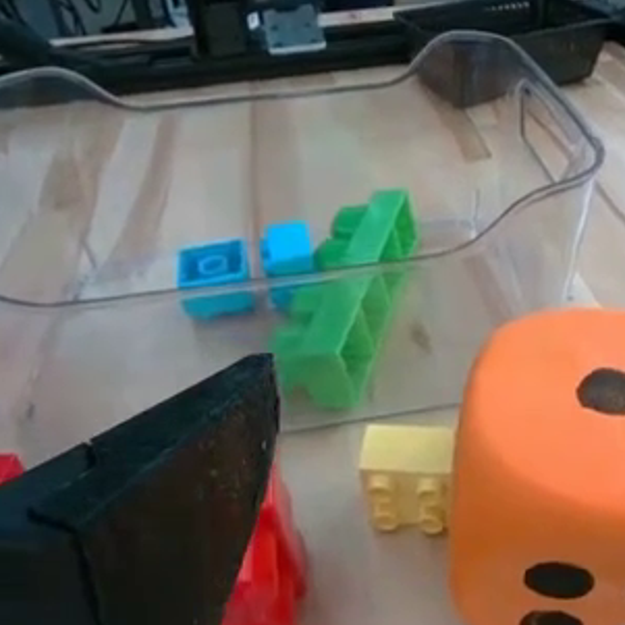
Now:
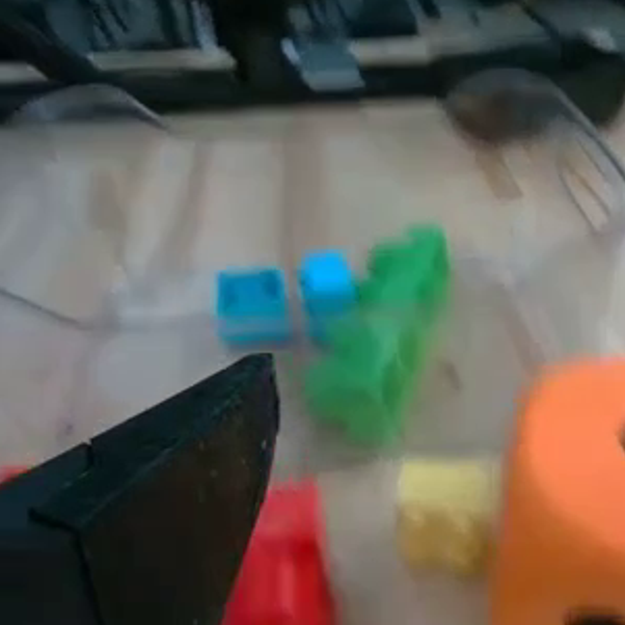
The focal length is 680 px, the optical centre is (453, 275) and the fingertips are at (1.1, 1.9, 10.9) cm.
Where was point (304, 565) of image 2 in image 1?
[264, 533]
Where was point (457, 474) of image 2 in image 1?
[423, 435]
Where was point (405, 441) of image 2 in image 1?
[371, 403]
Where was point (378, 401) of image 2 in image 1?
[343, 366]
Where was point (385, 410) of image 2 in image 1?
[349, 374]
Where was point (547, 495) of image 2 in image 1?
[499, 452]
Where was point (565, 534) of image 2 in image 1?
[521, 494]
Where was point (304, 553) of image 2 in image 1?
[264, 521]
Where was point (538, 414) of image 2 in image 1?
[492, 369]
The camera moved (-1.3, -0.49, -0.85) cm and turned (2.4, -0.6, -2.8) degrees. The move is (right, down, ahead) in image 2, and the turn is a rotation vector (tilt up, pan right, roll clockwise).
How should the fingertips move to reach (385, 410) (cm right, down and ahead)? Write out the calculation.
In image 1: (349, 374)
Lens distortion: small
Without the rotation = (349, 374) rotated by (-2.4, 0.6, 2.8) degrees = (350, 398)
Parallax in x = 350 - 385 = -35 px
Pixels from centre = 350 - 453 = -103 px
Depth = (focal length * move right - pixels from centre * move ahead) / parallax = (680 * (-1.3) - (-103) * (-0.85)) / (-35) = (-884 - 87.55) / (-35) = -971.55 / (-35) = 27.8 cm
Right of the camera = (x - centre x) * depth / focal length = (385 - 453) * 27.8 / 680 = -2.8 cm
Down from the camera = (y - centre y) * depth / focal length = (410 - 275) * 27.8 / 680 = 5.5 cm
Offset = (right, down, depth) - fingertips = (-2.8, 5.5, 27.8) - (1.1, 1.9, 10.9) = (-3.9, 3.6, 16.9) cm
If I closed now, would that point be between the fingertips? no
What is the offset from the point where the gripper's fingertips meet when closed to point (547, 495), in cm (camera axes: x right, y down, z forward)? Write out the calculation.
In image 1: (499, 452)
Lens distortion: small
Without the rotation = (499, 452) rotated by (-2.4, 0.6, 2.8) degrees = (497, 485)
Parallax in x = 497 - 547 = -50 px
Pixels from centre = 497 - 453 = 44 px
Depth = (focal length * move right - pixels from centre * move ahead) / parallax = (680 * (-1.3) - 44 * (-0.85)) / (-50) = (-884 - (-37.4)) / (-50) = -846.6 / (-50) = 16.9 cm
Right of the camera = (x - centre x) * depth / focal length = (547 - 453) * 16.9 / 680 = 2.3 cm
Down from the camera = (y - centre y) * depth / focal length = (495 - 275) * 16.9 / 680 = 5.5 cm
Offset = (right, down, depth) - fingertips = (2.3, 5.5, 16.9) - (1.1, 1.9, 10.9) = (1.2, 3.6, 6.0) cm
If I closed now, would that point be between the fingertips? no
